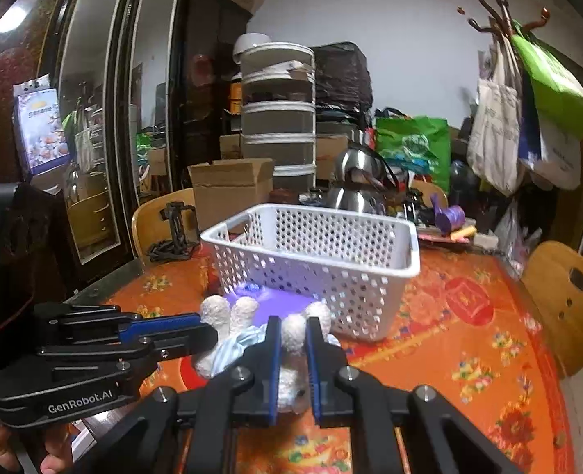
### I need to know which is nearer the camera, the surface at (326, 244) or the toy at (295, 382).
The toy at (295, 382), by the look of it.

### What's the range from the camera to the surface at (482, 253)?
The camera is 0.581 metres from the surface at (482, 253).

### Ranking the surface at (396, 97) and the surface at (293, 121) by distance from the camera, which comes out farther?
My answer is the surface at (396, 97).

